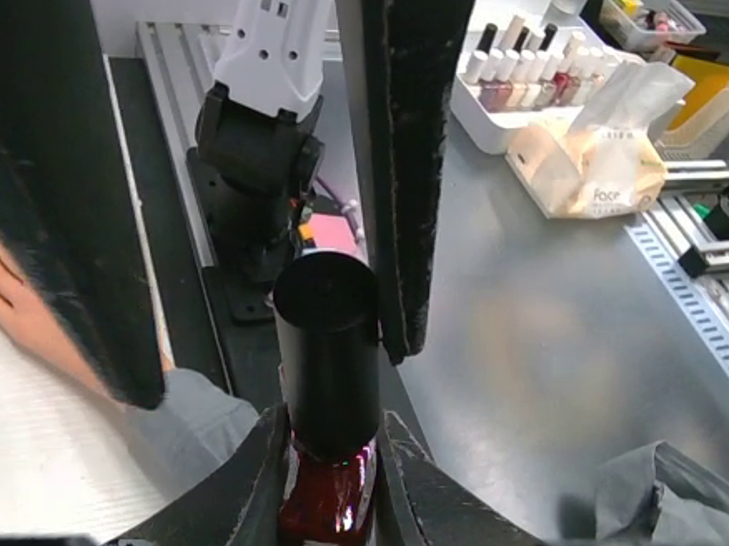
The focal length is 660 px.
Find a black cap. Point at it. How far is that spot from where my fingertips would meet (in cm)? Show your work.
Where the fingertips would meet: pixel (332, 425), depth ≈ 14.9 cm
Black cap: pixel (327, 290), depth ≈ 9.4 cm
Forward = object depth − fingertip depth = 9.4 − 14.9 = -5.5 cm
Right of the fingertips ≈ 0.0 cm
Down from the fingertips ≈ -2.6 cm
Total distance = √(forward² + right² + down²) = √((-5.5)² + 0.0² + (-2.6)²) = 6.1 cm
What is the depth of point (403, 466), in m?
0.108
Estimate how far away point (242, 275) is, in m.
0.524
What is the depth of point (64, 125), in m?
0.072
